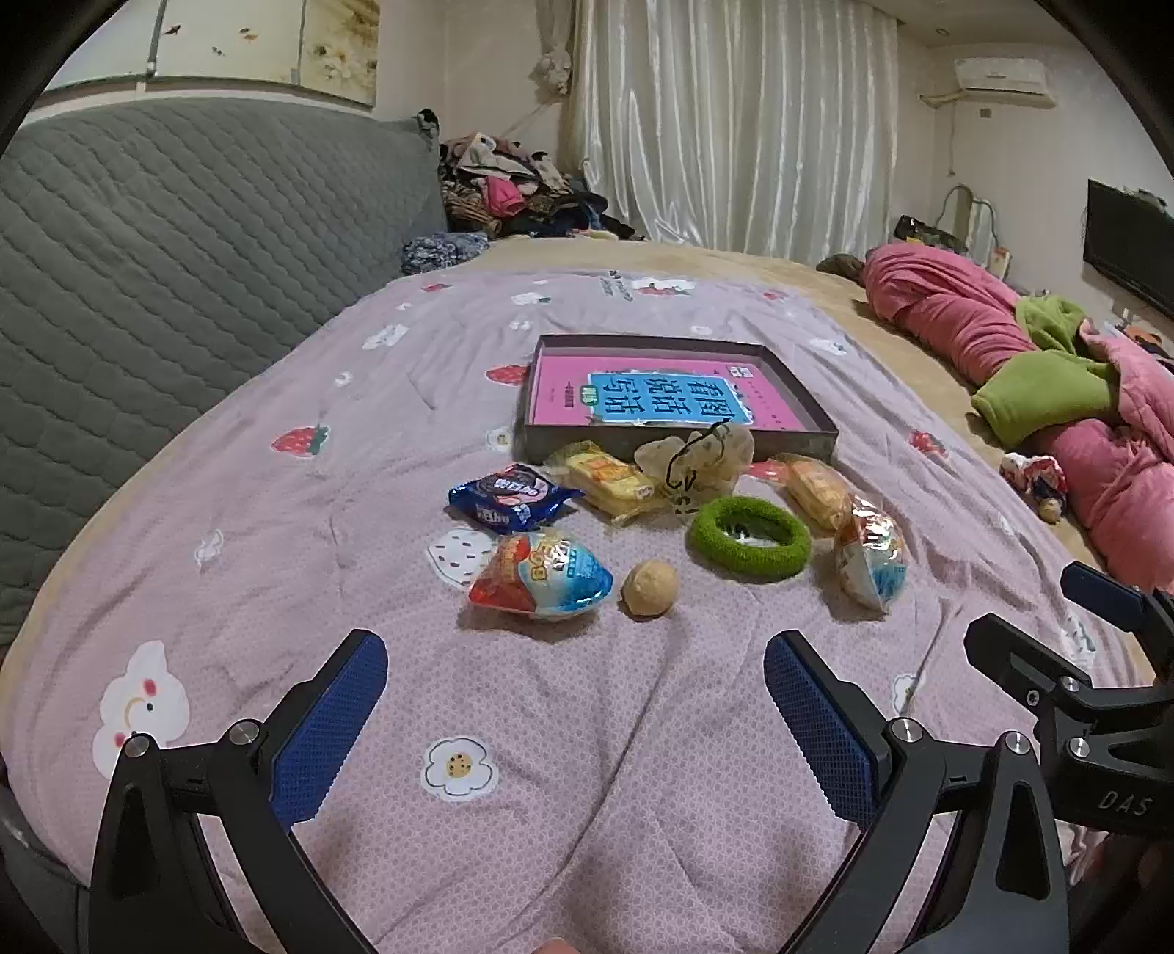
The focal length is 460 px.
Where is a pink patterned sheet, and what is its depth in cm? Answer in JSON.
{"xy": [514, 734], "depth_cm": 19.8}
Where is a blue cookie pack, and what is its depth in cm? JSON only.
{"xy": [511, 500], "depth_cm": 30.5}
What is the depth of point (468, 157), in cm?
155.6
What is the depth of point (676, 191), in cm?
209.9
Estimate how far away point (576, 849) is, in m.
0.15
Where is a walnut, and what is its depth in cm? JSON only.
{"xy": [650, 588], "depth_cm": 25.9}
